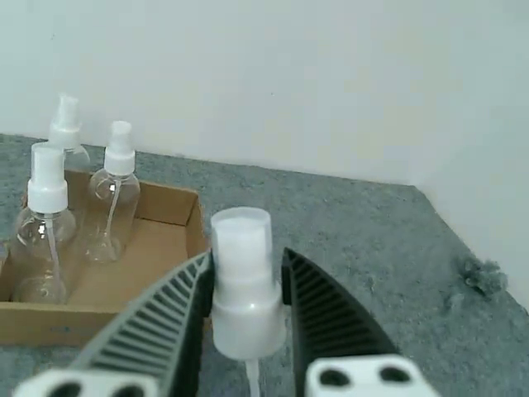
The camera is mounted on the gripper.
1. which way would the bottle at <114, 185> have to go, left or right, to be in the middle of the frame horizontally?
right
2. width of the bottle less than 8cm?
Yep.
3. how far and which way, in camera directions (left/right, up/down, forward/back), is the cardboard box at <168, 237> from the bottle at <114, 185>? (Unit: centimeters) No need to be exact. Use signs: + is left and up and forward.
-2, -6, +9
